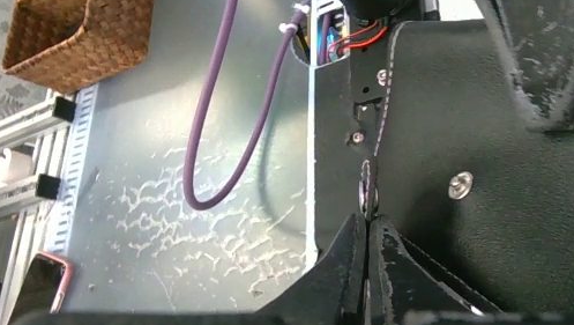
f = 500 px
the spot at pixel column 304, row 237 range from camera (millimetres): 414
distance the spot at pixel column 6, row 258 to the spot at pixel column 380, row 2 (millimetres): 631
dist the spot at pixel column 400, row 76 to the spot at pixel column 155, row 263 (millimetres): 410
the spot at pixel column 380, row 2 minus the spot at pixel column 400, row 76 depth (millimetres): 237
